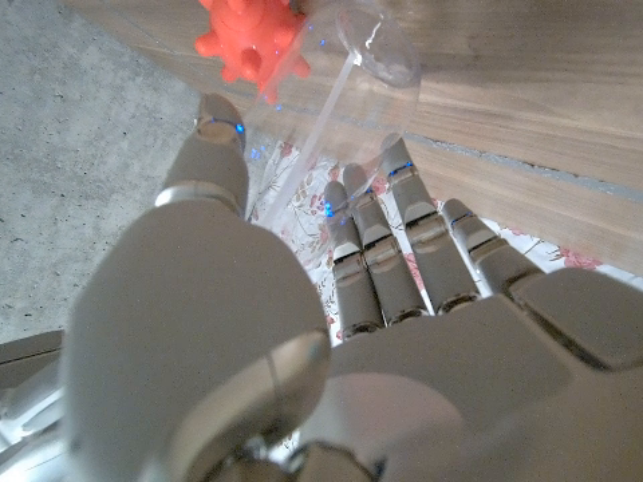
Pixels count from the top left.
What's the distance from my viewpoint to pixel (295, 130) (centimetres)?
12.6 centimetres
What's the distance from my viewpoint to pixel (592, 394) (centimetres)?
4.6 centimetres
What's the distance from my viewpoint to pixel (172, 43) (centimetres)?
43.2 centimetres
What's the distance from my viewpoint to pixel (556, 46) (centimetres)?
11.7 centimetres
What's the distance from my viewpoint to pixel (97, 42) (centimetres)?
59.0 centimetres
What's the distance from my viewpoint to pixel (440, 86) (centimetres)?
18.8 centimetres
